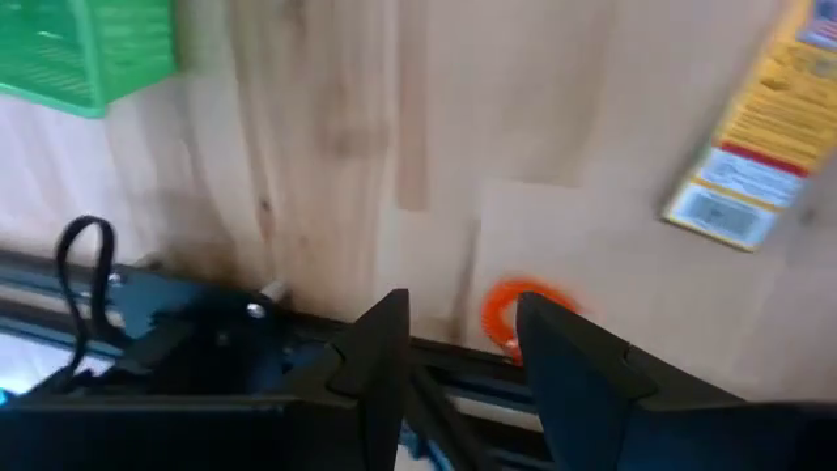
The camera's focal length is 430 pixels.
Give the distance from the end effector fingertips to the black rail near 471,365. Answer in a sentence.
From the fingertips, the distance to the black rail near 471,365 comes to 5.8 in.
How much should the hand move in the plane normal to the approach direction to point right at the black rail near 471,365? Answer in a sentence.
The alignment correction needed for the black rail near 471,365 in the gripper's frame is 0.7 in to the right and 3.8 in down.
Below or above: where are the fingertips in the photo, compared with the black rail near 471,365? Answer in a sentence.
In the photo, the fingertips are above the black rail near 471,365.
